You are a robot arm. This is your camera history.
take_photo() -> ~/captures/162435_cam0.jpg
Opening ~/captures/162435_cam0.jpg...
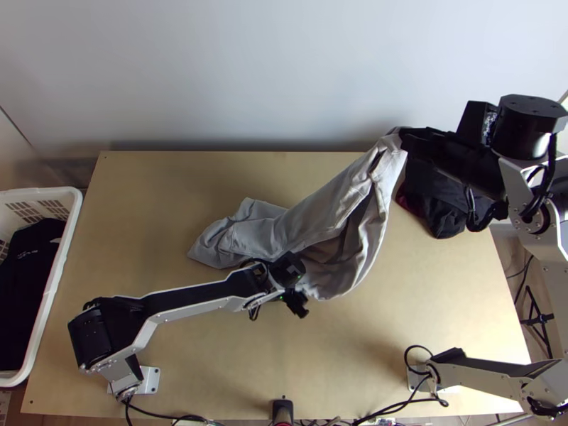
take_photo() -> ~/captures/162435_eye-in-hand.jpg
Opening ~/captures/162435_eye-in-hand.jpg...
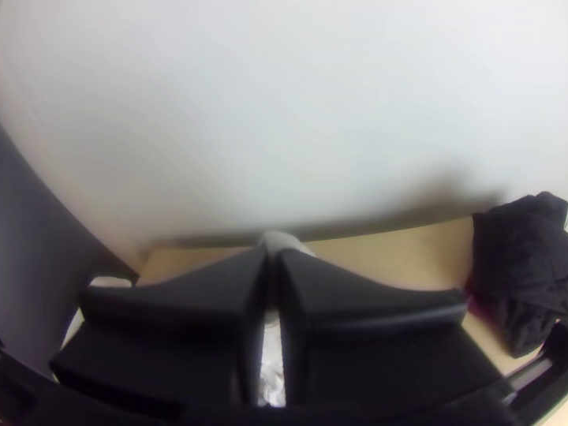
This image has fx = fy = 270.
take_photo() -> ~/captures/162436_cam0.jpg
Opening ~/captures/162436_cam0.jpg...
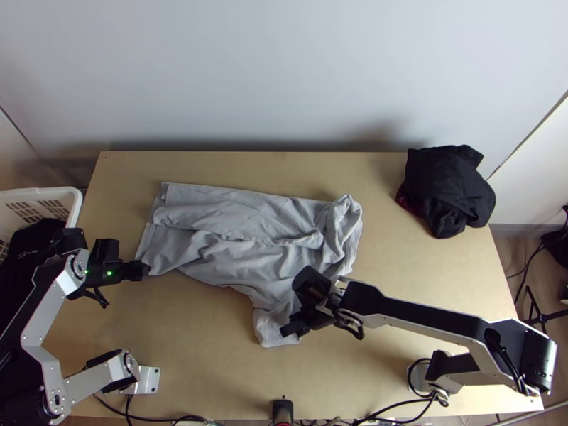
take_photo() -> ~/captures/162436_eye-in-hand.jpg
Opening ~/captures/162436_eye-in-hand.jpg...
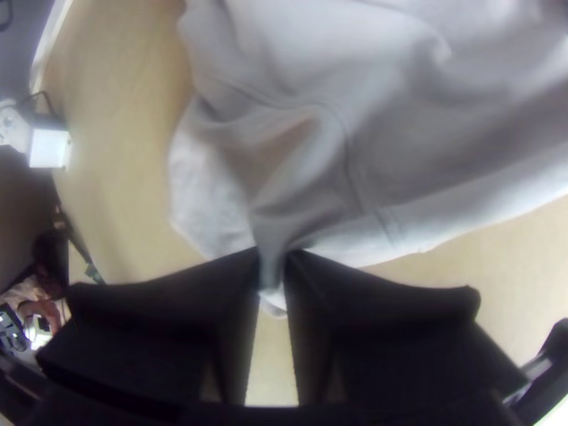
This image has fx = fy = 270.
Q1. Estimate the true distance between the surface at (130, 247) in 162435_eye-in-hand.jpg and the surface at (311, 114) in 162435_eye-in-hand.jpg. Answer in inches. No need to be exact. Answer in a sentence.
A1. From the surface at (130, 247) in 162435_eye-in-hand.jpg to the surface at (311, 114) in 162435_eye-in-hand.jpg it is 51 in.

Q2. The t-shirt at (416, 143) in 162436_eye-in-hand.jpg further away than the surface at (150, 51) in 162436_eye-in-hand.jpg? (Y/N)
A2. N

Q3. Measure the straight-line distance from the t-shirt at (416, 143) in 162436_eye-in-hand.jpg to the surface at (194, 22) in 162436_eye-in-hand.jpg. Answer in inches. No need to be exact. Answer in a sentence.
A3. The t-shirt at (416, 143) in 162436_eye-in-hand.jpg and the surface at (194, 22) in 162436_eye-in-hand.jpg are 6 in apart.

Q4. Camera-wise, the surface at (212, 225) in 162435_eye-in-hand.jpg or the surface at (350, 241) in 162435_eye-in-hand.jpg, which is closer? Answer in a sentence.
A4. Comparing the surface at (212, 225) in 162435_eye-in-hand.jpg and the surface at (350, 241) in 162435_eye-in-hand.jpg, the smaller distance from the camera belongs to the surface at (350, 241) in 162435_eye-in-hand.jpg.

